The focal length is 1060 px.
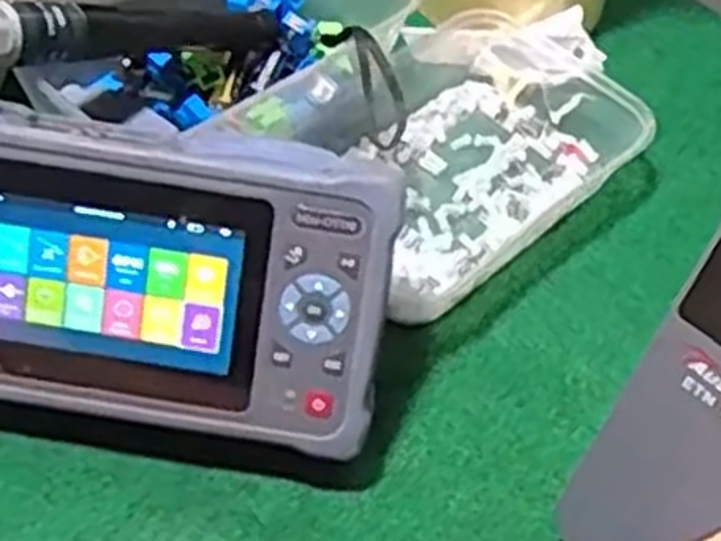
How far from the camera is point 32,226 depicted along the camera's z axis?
0.380 m

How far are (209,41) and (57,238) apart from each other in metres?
0.175

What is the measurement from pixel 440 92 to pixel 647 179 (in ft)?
0.369

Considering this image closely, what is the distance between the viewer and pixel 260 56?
0.542m

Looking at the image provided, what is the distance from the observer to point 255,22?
532mm

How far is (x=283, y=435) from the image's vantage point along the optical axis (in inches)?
15.38

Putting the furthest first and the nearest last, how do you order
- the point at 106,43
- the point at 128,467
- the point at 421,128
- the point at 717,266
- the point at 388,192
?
1. the point at 421,128
2. the point at 106,43
3. the point at 128,467
4. the point at 388,192
5. the point at 717,266

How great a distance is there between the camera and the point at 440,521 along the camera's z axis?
0.403 meters

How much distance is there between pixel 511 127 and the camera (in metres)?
0.532

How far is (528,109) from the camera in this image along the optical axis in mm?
539

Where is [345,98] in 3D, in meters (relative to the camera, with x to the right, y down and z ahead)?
(-0.007, -0.081, 0.500)

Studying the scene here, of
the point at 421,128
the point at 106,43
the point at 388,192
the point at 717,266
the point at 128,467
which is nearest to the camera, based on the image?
the point at 717,266

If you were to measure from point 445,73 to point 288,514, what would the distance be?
0.846 ft

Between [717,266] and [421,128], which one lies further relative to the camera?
[421,128]

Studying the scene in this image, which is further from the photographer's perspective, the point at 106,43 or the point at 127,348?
the point at 106,43

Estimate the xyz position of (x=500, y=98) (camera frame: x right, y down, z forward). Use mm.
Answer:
(72, -88, 543)

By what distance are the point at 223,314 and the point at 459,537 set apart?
12.2 centimetres

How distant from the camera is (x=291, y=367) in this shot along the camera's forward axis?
0.382 metres

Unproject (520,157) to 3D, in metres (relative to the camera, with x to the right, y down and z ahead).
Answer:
(0.078, -0.055, 0.518)

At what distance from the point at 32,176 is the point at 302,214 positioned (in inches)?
3.76

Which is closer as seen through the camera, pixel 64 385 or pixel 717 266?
pixel 717 266

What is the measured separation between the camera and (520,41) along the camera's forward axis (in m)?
0.548

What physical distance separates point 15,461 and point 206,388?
8.0cm
